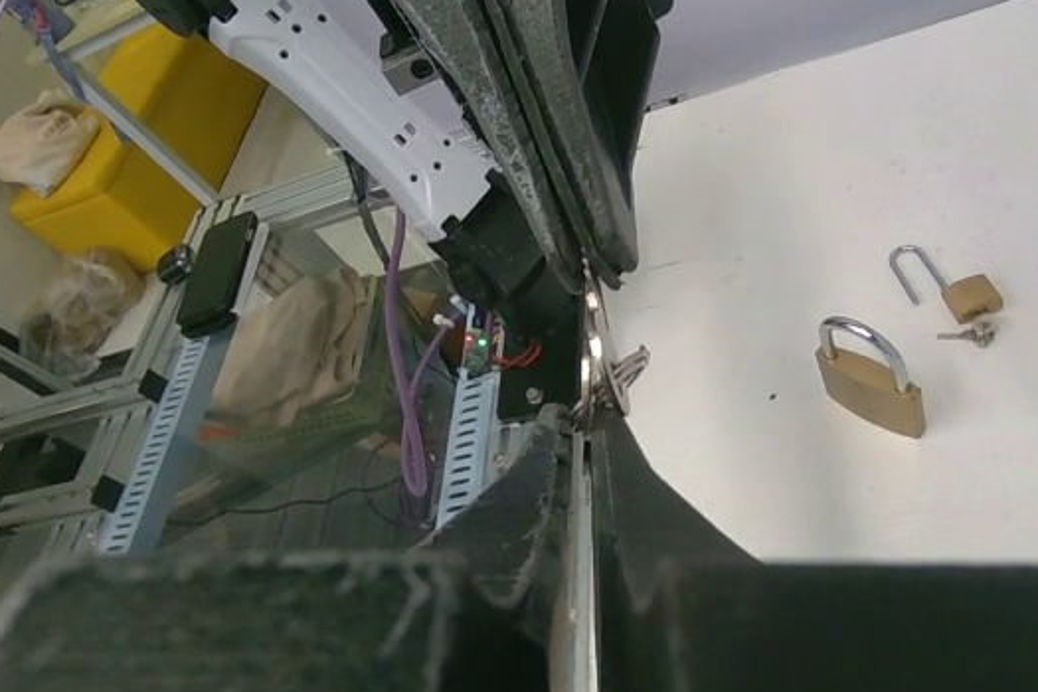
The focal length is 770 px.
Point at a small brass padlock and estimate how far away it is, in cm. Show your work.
Pixel: (876, 392)
Edges: (819, 349), (922, 400)
Size in the image = sqrt((922 - 819)^2 + (400 - 349)^2) = 115 px
True size: about 6.6 cm
Distance from the camera = focal length * true size / size in the image = 770 * 6.6 / 115 = 44.2 cm
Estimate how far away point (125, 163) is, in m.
2.361
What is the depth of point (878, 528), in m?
0.454
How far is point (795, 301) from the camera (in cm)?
57.1
